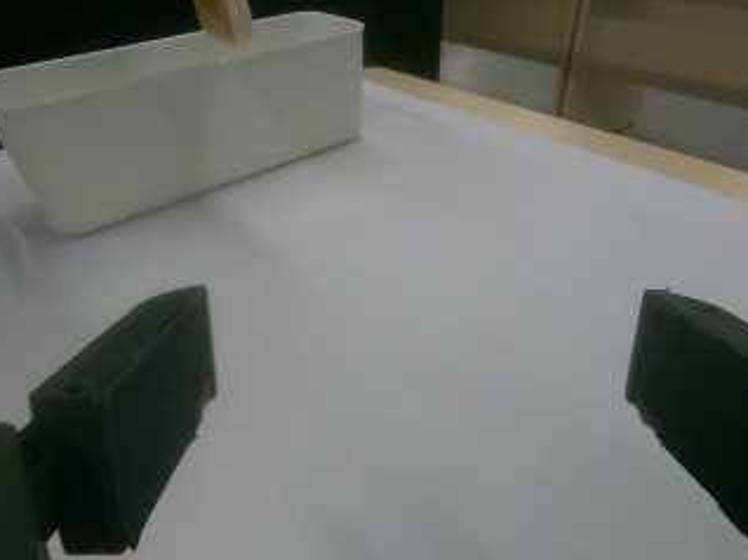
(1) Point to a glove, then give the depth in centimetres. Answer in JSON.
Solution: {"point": null, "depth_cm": null}
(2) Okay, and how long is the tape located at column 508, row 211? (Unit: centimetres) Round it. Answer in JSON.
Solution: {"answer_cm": null}
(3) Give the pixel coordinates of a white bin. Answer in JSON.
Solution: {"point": [168, 107]}
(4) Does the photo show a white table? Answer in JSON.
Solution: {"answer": true}
